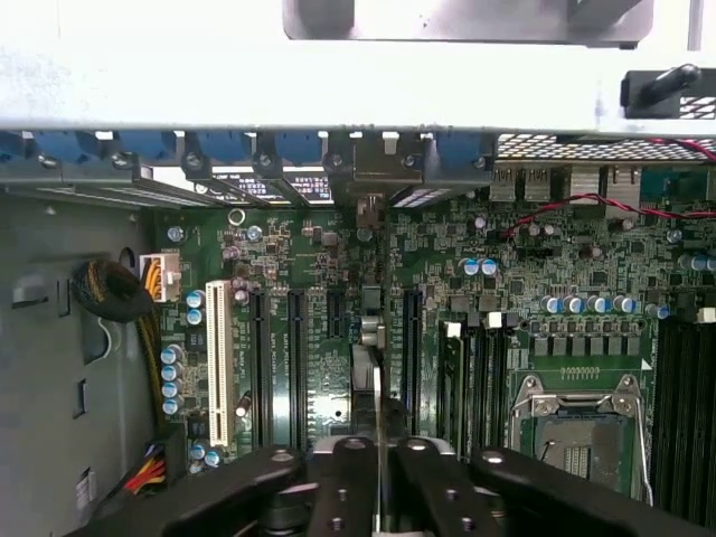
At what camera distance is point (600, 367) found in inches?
9.63

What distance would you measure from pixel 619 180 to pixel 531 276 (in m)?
0.063

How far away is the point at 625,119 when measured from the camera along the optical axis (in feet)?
0.282

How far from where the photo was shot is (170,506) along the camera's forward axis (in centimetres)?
8.4

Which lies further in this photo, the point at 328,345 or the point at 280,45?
the point at 328,345

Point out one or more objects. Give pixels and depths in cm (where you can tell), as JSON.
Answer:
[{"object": "motherboard", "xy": [337, 256], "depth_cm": 23.6}, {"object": "gpu", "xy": [377, 418]}]

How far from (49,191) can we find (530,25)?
0.248 metres

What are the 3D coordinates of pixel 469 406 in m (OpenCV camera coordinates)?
(0.062, 0.073, 0.242)

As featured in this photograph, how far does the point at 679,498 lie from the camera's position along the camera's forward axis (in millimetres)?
249

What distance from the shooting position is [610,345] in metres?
0.238

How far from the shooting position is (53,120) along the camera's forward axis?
0.082 m

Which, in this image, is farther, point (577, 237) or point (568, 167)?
point (577, 237)

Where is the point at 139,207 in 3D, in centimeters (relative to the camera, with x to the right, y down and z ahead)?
(-10.7, -3.3, 21.6)

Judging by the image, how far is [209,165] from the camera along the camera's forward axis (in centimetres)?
12.5

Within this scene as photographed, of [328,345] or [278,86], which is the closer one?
[278,86]

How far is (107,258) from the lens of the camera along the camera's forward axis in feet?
0.650

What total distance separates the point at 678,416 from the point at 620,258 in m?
0.097

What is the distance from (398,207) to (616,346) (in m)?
0.141
